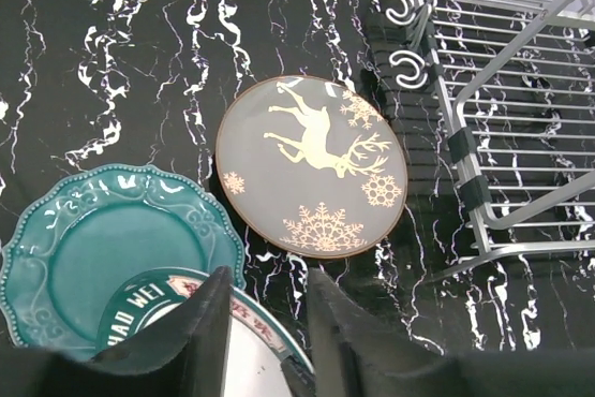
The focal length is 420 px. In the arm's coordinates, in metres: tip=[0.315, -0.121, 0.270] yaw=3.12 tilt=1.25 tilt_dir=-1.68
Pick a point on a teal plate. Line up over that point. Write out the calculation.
Teal plate: pixel (113, 222)
Where the gripper would land: (204, 345)
Gap right in the picture ≈ -0.094 m
Gap up in the picture ≈ 0.106 m
Picture right, in the arm's axes = (cos(yaw), sin(yaw)) = (cos(3.12), sin(3.12)) = (-1.000, 0.022)
Picture up, in the arm's axes = (-sin(yaw), cos(yaw)) = (-0.022, -1.000)
Move = gap right × picture right + gap up × picture up = -0.094 × (-1.000, 0.022) + 0.106 × (-0.022, -1.000) = (0.092, -0.108) m
Goal = tip + move = (0.315, -0.121) + (0.092, -0.108) = (0.407, -0.229) m
Distance to move = √(0.092² + (-0.108)²) = 0.142 m
Already lined up (within 0.02 m)? 0.142 ≥ 0.02, so no
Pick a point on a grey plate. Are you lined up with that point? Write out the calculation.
Grey plate: pixel (313, 171)
Where the gripper would land: (204, 345)
Gap right in the picture ≈ 0.101 m
Gap up in the picture ≈ 0.184 m
Picture right, in the arm's axes = (cos(yaw), sin(yaw)) = (cos(3.12), sin(3.12)) = (-1.000, 0.022)
Picture up, in the arm's axes = (-sin(yaw), cos(yaw)) = (-0.022, -1.000)
Move = gap right × picture right + gap up × picture up = 0.101 × (-1.000, 0.022) + 0.184 × (-0.022, -1.000) = (-0.105, -0.182) m
Goal = tip + move = (0.315, -0.121) + (-0.105, -0.182) = (0.210, -0.303) m
Distance to move = √((-0.105)² + (-0.182)²) = 0.210 m
Lined up (within 0.02 m)? 0.210 ≥ 0.02, so no
